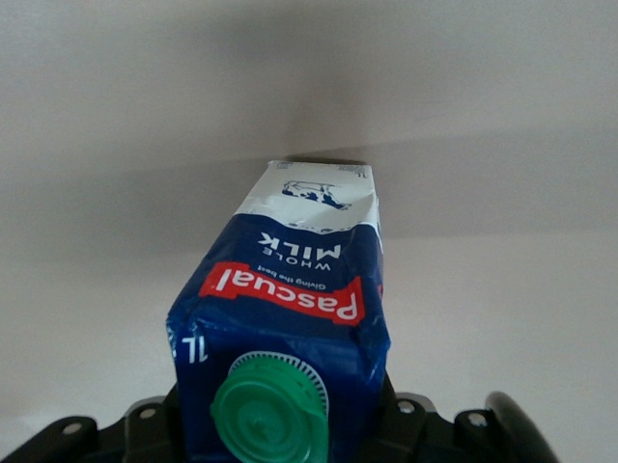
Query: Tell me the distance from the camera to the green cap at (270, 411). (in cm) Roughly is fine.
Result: approximately 10 centimeters
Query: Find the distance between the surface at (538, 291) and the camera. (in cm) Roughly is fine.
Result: approximately 32 centimeters
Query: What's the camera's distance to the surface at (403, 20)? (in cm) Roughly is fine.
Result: approximately 22 centimeters
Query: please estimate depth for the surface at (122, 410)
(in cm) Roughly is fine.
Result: approximately 54 centimeters
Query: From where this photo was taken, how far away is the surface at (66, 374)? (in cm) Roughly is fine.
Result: approximately 50 centimeters
